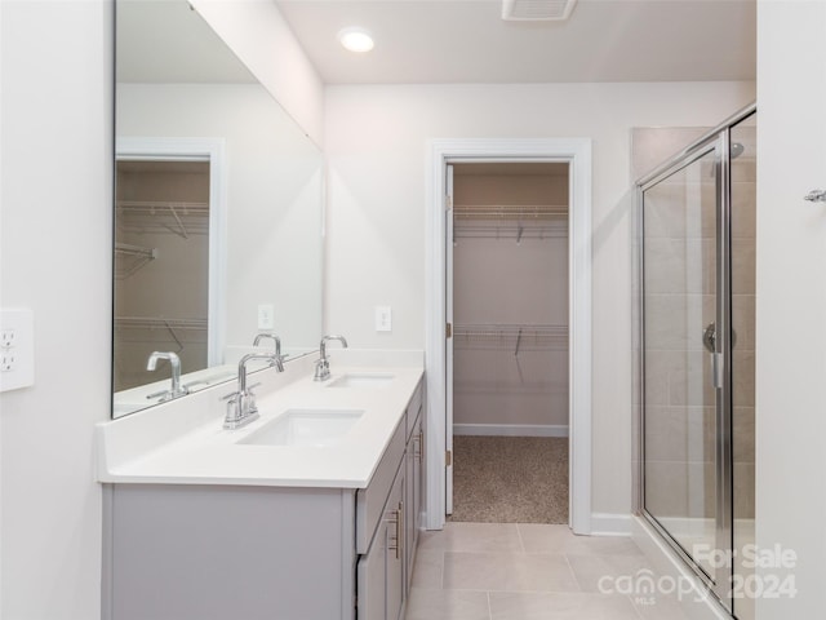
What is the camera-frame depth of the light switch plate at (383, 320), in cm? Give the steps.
Edges: (383, 306), (383, 332)
Actual span parallel to the image plane ≈ 14.2 cm
Span in pixels = 332 - 306 = 26 px
Focal length ≈ 470 px
Depth = focal length * actual span / span in pixels = 470 * 14.2 / 26 = 256.7 cm
